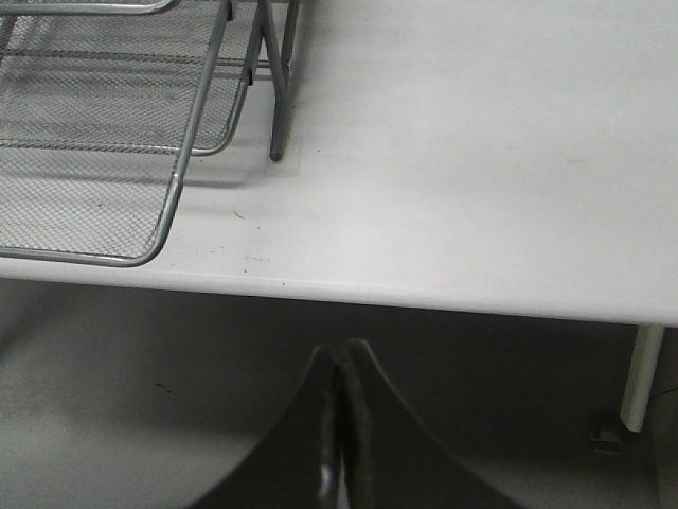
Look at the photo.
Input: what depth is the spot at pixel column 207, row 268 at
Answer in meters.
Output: Approximately 0.408 m
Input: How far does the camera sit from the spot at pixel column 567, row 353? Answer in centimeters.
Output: Approximately 105.0 cm
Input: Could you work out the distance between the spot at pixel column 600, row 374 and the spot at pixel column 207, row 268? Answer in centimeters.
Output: Approximately 90.4 cm
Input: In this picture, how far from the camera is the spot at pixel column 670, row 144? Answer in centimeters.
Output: Approximately 42.3 cm
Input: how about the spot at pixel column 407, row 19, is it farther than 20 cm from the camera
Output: Yes
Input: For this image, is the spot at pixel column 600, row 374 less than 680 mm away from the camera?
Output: No
